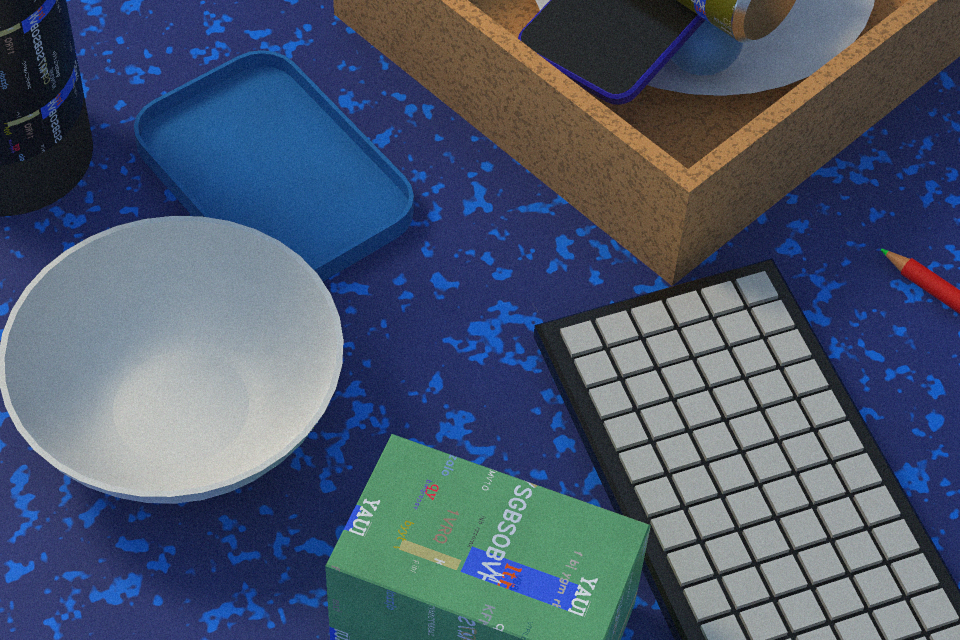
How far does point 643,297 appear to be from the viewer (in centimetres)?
99.0

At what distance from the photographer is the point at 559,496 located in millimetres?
853

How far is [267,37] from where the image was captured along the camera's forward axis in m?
1.105

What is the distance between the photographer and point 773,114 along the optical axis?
98.3 centimetres

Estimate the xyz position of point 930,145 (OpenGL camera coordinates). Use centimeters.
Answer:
(24.4, 9.5, -107.4)

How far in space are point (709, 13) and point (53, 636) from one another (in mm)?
449

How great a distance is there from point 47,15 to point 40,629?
0.289 m

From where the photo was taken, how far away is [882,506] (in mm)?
920

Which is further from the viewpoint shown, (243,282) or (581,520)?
(243,282)

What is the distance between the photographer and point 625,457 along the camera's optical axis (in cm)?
93.1

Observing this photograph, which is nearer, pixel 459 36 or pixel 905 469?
pixel 905 469

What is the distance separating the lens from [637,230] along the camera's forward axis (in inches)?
39.64

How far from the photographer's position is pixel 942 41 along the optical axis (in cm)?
107.8

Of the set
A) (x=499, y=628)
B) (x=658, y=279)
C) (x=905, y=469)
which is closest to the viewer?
(x=499, y=628)

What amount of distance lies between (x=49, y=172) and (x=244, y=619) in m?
0.267

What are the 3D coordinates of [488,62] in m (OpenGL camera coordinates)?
(0.004, 0.133, -1.022)

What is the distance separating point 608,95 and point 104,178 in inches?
10.54

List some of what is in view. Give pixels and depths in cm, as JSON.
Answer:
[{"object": "tray", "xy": [275, 161], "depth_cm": 104.9}]
